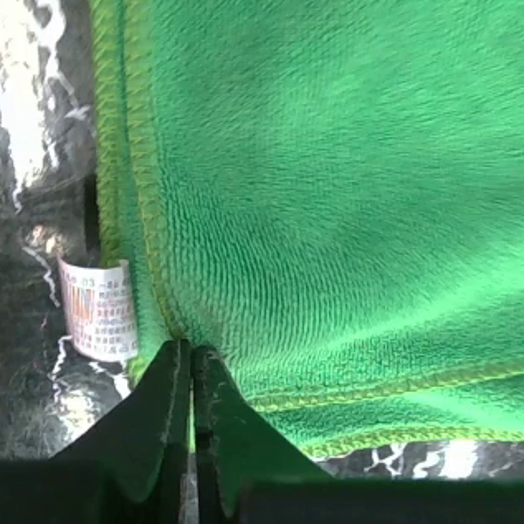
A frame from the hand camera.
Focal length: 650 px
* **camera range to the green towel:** 14.5 cm
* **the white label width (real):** 1.9 cm
